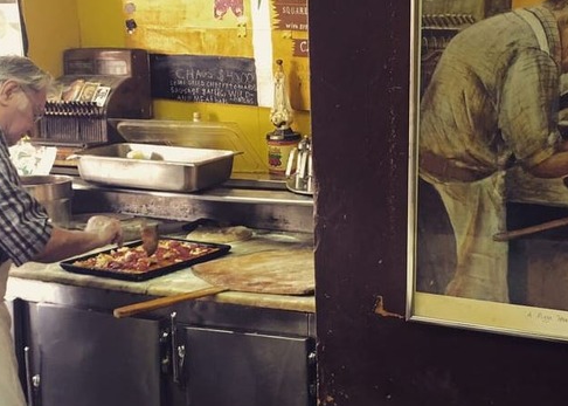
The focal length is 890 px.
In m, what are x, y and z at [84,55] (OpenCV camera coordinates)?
(-0.89, -0.66, 3.95)

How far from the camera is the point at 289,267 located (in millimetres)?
2986

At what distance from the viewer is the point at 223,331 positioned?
2.82 meters

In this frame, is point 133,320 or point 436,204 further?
point 133,320

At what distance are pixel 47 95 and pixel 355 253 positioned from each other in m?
1.51

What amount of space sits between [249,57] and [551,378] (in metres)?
2.30

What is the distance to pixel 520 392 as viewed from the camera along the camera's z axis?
5.87 feet

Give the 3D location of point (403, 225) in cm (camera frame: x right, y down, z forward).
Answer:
(24, 4, 180)

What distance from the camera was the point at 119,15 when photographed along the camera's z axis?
399 cm

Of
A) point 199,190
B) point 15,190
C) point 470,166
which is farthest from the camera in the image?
point 199,190

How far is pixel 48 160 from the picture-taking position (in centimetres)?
366

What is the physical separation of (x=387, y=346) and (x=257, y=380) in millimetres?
982

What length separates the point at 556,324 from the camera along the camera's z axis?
1.70 metres

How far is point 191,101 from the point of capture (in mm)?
3882

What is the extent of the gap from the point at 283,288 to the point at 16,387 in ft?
3.02

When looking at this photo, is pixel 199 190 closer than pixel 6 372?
No

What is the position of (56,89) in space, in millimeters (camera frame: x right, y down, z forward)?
(-982, -490, 3818)

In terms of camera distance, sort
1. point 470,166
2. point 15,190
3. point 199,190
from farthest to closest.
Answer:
1. point 199,190
2. point 15,190
3. point 470,166

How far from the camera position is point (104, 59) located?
3.90 metres

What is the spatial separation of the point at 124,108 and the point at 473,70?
2.35 meters

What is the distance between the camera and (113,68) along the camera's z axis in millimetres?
3868

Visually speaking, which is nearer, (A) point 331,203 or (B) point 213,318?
(A) point 331,203

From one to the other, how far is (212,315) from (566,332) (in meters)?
1.38
